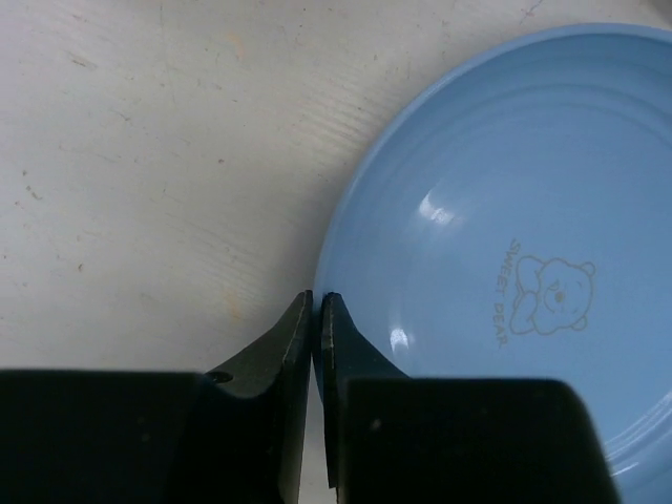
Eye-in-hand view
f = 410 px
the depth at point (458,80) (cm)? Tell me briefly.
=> Looking through the camera, point (458,80) is about 14.8 cm away.
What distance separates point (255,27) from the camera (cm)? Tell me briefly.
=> The photo places point (255,27) at a depth of 15.3 cm.
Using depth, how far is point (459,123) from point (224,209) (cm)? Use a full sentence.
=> Measured in 3D, the distance from point (459,123) to point (224,209) is 9.7 cm.
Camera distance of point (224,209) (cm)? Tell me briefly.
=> The scene depth at point (224,209) is 16.5 cm.
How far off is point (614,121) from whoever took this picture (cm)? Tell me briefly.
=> The photo places point (614,121) at a depth of 15.8 cm.
